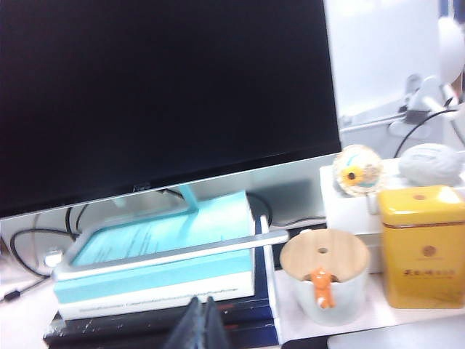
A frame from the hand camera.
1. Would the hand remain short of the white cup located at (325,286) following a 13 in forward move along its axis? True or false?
false
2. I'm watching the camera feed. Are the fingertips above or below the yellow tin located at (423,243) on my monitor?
below
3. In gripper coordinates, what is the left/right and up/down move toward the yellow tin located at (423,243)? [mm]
right 207 mm and down 172 mm
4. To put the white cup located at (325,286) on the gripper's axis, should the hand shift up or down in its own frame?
down
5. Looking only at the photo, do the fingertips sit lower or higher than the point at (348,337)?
higher
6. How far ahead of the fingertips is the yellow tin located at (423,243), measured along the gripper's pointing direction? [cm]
21 cm
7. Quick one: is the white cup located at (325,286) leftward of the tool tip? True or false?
false
